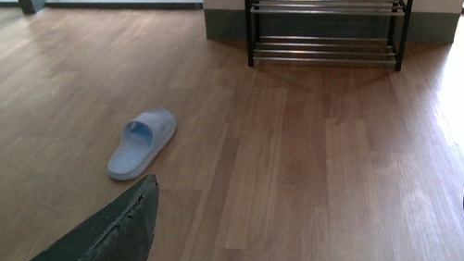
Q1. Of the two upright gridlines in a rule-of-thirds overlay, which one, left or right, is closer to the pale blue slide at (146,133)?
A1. left

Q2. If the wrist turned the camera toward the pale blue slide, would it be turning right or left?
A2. left

